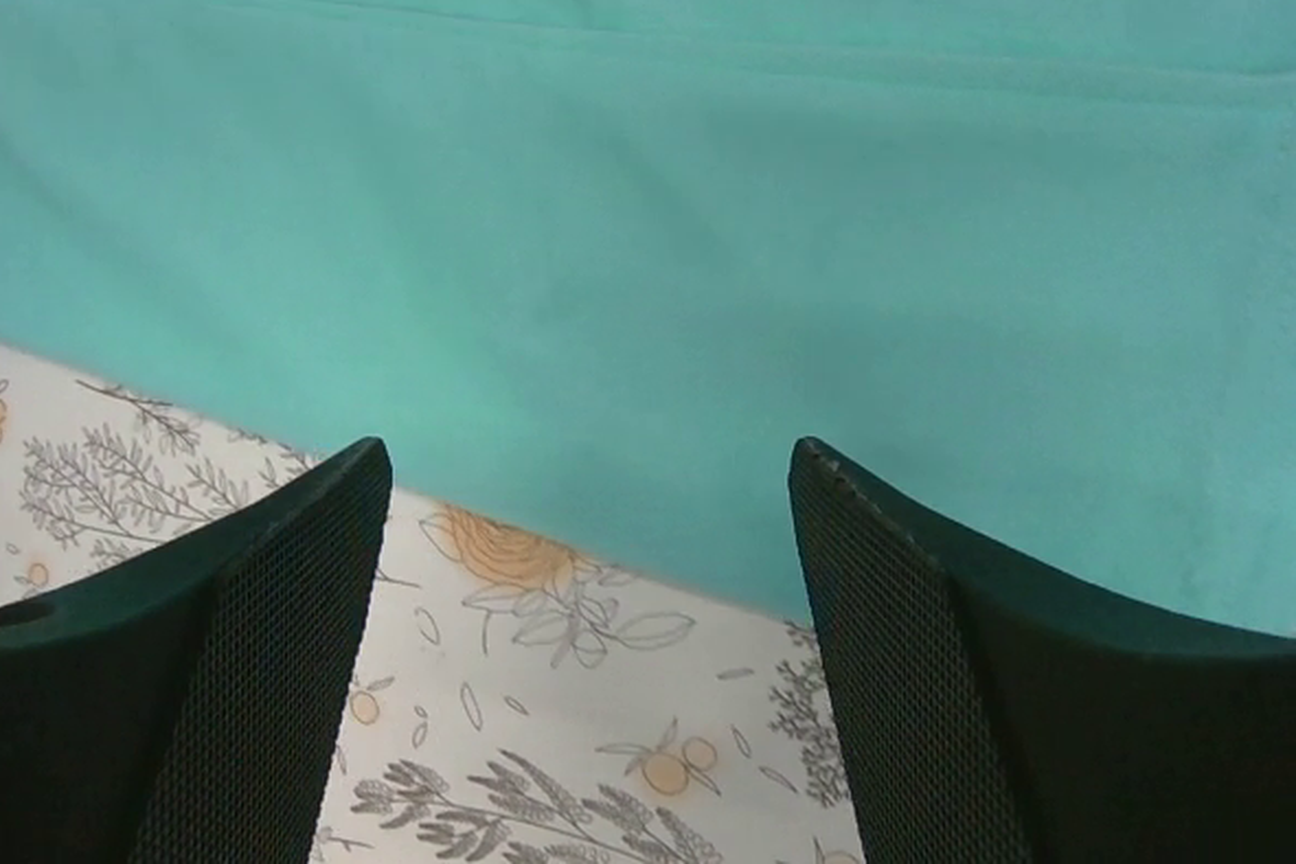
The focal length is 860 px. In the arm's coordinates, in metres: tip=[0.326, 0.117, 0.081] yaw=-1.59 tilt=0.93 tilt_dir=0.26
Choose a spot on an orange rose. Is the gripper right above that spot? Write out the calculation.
Orange rose: pixel (503, 555)
Where the gripper would land: (684, 428)
Gap right in the picture ≈ -0.049 m
Gap up in the picture ≈ -0.036 m
Picture right, in the arm's axes = (cos(yaw), sin(yaw)) = (cos(-1.59), sin(-1.59)) = (-0.019, -1.000)
Picture up, in the arm's axes = (-sin(yaw), cos(yaw)) = (1.000, -0.019)
Move = gap right × picture right + gap up × picture up = -0.049 × (-0.019, -1.000) + (-0.036) × (1.000, -0.019) = (-0.035, 0.050) m
Goal = tip + move = (0.326, 0.117) + (-0.035, 0.050) = (0.291, 0.167) m
Distance to move = √((-0.035)² + 0.050²) = 0.061 m
Lined up (within 0.02 m)? 0.061 ≥ 0.02, so no
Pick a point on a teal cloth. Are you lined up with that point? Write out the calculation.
Teal cloth: pixel (582, 266)
Where the gripper would land: (684, 428)
Gap right in the picture ≈ -0.027 m
Gap up in the picture ≈ 0.040 m
Picture right, in the arm's axes = (cos(yaw), sin(yaw)) = (cos(-1.59), sin(-1.59)) = (-0.019, -1.000)
Picture up, in the arm's axes = (-sin(yaw), cos(yaw)) = (1.000, -0.019)
Move = gap right × picture right + gap up × picture up = -0.027 × (-0.019, -1.000) + 0.040 × (1.000, -0.019) = (0.041, 0.026) m
Goal = tip + move = (0.326, 0.117) + (0.041, 0.026) = (0.367, 0.143) m
Distance to move = √(0.041² + 0.026²) = 0.049 m
Lined up (within 0.02 m)? 0.049 ≥ 0.02, so no
